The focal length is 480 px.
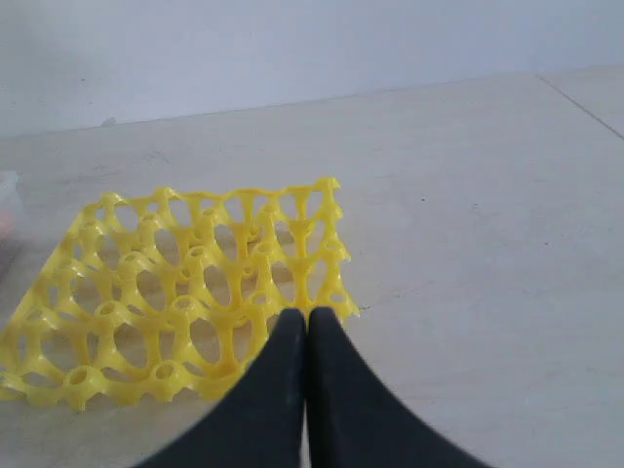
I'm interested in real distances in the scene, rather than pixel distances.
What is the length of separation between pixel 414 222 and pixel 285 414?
1.177 feet

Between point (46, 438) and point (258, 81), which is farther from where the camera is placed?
point (258, 81)

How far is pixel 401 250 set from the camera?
391 mm

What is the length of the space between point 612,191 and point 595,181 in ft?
0.060

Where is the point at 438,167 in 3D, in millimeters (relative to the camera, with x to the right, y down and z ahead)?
(130, -48, 490)

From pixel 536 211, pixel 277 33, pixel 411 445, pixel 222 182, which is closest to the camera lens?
pixel 411 445

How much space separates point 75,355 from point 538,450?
0.955 ft

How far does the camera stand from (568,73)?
65.3cm

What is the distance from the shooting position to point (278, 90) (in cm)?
65.5

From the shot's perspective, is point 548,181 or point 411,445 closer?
point 411,445

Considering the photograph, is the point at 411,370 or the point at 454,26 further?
the point at 454,26

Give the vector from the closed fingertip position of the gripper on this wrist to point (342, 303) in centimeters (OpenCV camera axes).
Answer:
(2.3, 3.1, 21.6)

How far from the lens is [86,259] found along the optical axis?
0.372 m

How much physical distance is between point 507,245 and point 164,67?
47.1cm

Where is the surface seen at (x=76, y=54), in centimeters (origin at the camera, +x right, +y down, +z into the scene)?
(-29.1, -19.9, 60.3)

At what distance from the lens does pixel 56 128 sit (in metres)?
0.656

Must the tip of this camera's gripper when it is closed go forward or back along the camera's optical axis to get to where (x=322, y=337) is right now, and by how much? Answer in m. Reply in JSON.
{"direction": "back", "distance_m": 0.020}

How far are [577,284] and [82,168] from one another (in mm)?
509

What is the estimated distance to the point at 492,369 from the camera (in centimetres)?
29.4

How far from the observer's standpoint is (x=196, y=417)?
28.7 cm

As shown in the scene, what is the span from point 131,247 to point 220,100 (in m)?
0.322

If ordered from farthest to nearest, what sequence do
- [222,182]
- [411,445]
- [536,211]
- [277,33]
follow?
1. [277,33]
2. [222,182]
3. [536,211]
4. [411,445]

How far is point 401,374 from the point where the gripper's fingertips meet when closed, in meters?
0.197

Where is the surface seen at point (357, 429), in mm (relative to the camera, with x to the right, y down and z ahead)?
(7, 31, 69)

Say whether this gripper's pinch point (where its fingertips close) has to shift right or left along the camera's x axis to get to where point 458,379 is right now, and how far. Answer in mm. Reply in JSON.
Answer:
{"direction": "right", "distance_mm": 89}

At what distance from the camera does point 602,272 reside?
0.350 metres

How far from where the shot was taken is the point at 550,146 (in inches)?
19.75
